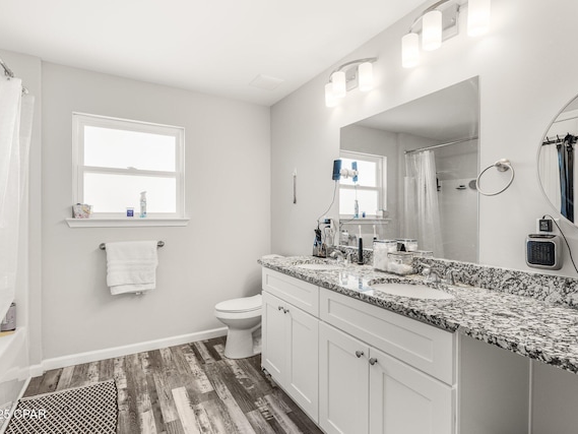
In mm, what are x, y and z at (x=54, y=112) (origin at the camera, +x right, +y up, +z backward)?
(-1797, 802, -2491)

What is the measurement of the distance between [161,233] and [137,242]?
218 mm

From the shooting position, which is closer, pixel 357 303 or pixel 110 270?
pixel 357 303

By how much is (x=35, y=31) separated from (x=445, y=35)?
2.48m

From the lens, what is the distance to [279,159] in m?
3.22

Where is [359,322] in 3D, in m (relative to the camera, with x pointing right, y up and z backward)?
(0.31, -0.47, -1.39)

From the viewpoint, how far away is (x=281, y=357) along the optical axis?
206 centimetres

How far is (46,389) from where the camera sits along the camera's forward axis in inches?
86.5

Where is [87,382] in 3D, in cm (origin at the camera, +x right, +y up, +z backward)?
(-142, -117, -228)

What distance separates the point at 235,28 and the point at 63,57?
1381mm

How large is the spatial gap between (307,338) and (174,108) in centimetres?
234

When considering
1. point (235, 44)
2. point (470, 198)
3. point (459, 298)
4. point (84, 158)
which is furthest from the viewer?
point (84, 158)

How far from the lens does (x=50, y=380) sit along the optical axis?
2.32m

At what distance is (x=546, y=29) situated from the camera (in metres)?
1.25

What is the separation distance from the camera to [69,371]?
245cm

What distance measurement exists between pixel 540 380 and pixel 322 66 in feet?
7.71

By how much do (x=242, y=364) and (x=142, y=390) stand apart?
708 millimetres

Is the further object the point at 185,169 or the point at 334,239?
the point at 185,169

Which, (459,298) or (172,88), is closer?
(459,298)

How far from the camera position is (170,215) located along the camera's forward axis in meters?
2.98

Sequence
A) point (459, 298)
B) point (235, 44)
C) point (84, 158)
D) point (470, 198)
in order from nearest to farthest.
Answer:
point (459, 298), point (470, 198), point (235, 44), point (84, 158)

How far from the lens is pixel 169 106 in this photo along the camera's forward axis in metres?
2.91

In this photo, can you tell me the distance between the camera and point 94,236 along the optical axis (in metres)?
2.63
